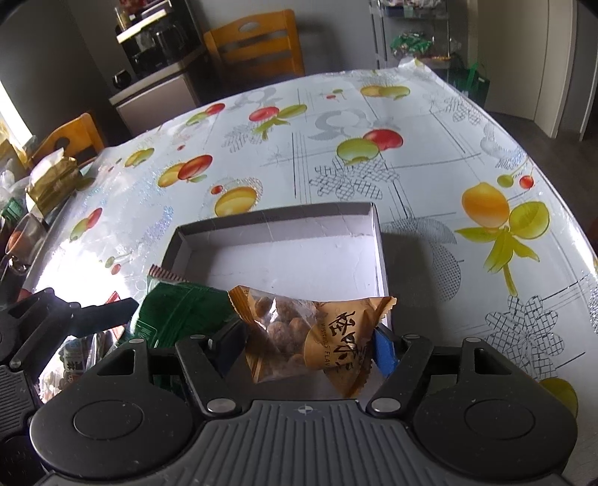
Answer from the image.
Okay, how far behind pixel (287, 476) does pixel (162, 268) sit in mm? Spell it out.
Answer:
One hundred ninety-five millimetres.
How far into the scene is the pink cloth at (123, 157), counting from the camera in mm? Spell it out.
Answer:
Pink cloth not found.
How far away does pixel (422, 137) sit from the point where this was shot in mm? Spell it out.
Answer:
Three hundred twenty-two millimetres.
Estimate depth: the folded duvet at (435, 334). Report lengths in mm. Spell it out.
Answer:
Not visible.
